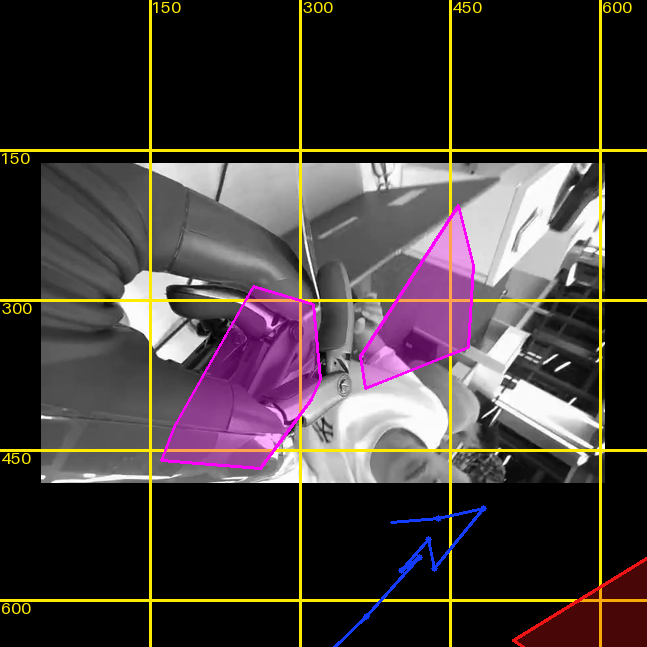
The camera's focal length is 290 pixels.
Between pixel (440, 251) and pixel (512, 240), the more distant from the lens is pixel (440, 251).
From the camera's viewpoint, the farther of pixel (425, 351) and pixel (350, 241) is pixel (425, 351).
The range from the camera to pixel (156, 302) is 40 cm.
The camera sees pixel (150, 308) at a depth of 40 cm.
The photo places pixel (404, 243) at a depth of 30 cm.
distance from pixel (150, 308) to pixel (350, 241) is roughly 29 cm
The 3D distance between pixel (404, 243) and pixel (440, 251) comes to 42 cm.
